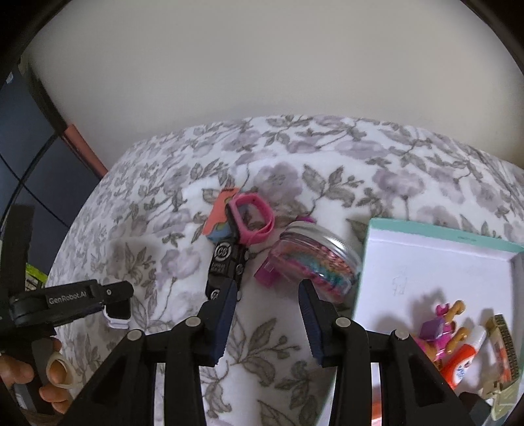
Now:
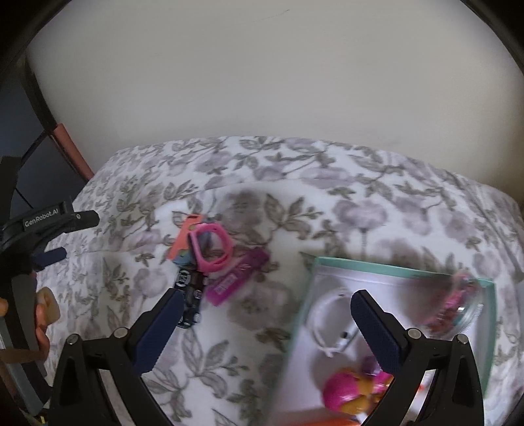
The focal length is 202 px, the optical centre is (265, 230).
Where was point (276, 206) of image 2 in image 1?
[315, 176]
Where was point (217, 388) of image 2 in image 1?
[264, 375]
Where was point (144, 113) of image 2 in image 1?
[161, 102]
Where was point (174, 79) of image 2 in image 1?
[193, 64]
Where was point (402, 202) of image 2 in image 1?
[436, 172]
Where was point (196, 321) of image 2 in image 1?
[238, 300]
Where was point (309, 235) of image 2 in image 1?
[353, 202]
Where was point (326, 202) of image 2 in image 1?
[365, 171]
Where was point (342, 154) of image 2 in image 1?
[372, 129]
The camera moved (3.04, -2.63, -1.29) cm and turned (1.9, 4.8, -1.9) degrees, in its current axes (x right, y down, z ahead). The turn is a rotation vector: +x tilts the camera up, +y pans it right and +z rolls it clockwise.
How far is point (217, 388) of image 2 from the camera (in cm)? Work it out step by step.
In image 1: (264, 375)
Lens distortion: too large to triangulate
Depth by eye ≈ 15.1 cm
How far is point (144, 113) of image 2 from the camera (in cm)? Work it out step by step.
In image 1: (161, 102)
Lens distortion: too large to triangulate
Depth by eye ≈ 45.2 cm
